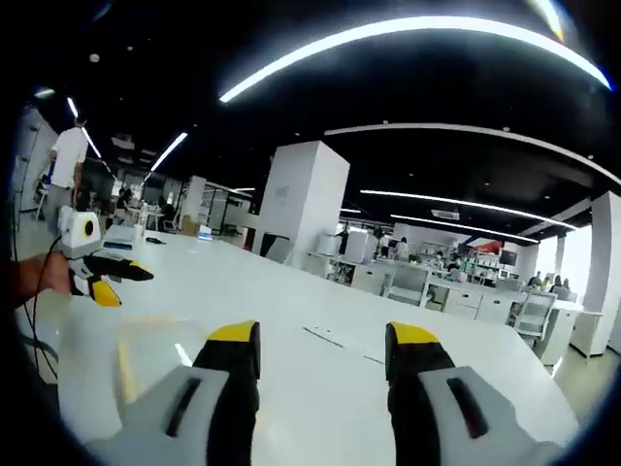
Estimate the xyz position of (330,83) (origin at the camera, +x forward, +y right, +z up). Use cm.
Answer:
(202.7, 11.3, 190.0)

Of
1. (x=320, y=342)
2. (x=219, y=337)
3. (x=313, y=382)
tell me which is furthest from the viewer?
(x=320, y=342)

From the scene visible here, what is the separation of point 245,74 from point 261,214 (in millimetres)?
2485

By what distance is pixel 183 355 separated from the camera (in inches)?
9.72

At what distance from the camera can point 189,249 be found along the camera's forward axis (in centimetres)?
110.1

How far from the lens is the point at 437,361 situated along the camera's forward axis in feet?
0.210

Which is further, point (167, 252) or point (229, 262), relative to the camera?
point (229, 262)

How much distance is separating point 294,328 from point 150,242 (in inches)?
43.64

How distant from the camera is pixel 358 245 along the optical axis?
2.639m

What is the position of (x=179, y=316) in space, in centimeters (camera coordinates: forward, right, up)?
(36.3, -32.6, -18.5)

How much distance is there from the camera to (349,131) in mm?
2854

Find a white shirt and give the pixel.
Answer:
(70,160)

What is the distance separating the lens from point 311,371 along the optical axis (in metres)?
0.318

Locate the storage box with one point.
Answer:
(155, 345)

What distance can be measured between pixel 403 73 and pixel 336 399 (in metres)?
2.569

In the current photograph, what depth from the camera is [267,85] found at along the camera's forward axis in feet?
7.157

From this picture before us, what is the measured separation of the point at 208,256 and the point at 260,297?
0.621 meters

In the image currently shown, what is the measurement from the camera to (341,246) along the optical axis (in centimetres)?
307.0

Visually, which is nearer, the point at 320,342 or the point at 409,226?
the point at 320,342
